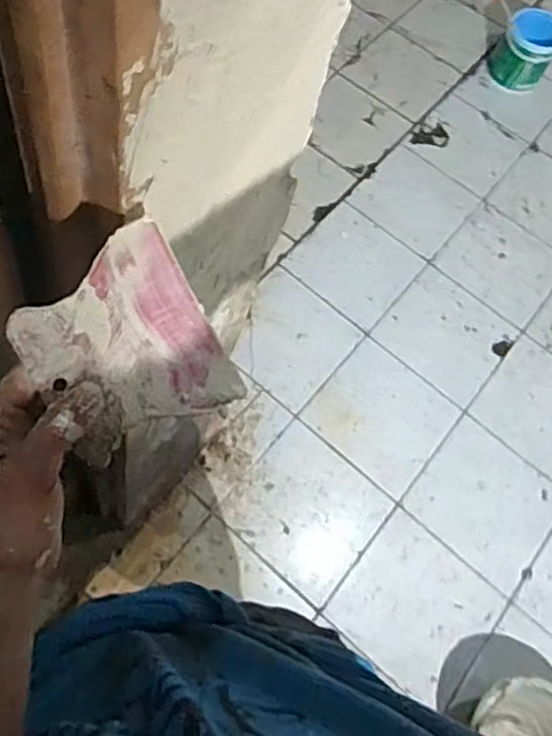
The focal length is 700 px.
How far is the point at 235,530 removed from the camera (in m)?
1.57

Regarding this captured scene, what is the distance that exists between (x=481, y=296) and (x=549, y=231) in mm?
308

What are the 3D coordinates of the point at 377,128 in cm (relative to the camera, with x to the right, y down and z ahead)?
(31.1, -74.7, 211.0)

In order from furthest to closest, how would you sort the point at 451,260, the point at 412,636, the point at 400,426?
the point at 451,260 → the point at 400,426 → the point at 412,636

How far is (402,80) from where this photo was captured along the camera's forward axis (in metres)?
2.24

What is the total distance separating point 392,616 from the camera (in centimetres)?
156.9

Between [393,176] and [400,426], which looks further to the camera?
[393,176]

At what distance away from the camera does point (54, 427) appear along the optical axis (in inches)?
14.71

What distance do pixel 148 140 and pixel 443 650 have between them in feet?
4.69

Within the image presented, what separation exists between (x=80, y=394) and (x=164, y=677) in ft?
0.59

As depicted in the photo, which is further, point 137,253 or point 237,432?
point 237,432

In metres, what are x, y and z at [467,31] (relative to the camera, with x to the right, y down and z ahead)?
(0.644, -1.145, 2.296)

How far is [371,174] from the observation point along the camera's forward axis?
6.741 ft

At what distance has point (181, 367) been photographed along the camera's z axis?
425mm

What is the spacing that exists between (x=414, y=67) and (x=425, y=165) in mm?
427

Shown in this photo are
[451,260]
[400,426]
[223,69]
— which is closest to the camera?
[223,69]

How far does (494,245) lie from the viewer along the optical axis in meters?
2.00

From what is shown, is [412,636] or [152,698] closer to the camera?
[152,698]

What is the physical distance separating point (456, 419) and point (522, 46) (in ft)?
3.94

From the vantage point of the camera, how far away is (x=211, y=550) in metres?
1.55

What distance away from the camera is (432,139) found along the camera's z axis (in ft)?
6.99

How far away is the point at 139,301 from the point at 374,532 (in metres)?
1.31

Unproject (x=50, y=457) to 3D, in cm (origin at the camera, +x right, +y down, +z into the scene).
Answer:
(-12.1, 4.6, 36.9)
